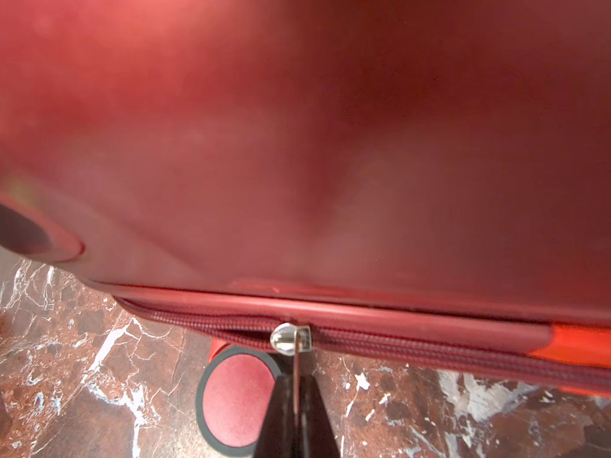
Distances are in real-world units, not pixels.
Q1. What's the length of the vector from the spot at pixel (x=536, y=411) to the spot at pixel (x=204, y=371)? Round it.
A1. 21 cm

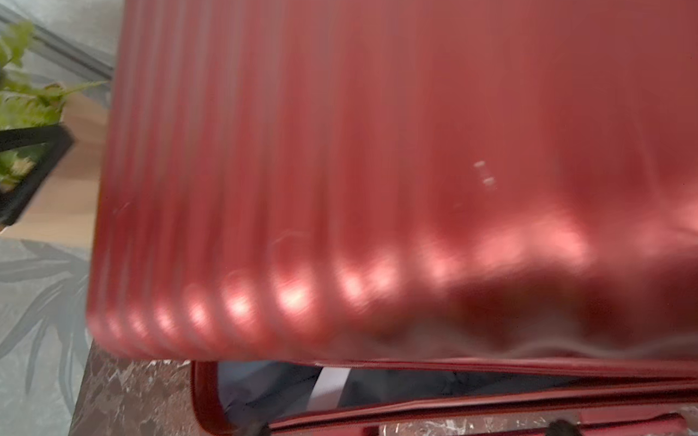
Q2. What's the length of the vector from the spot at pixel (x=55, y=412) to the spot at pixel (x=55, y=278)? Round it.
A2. 21 cm

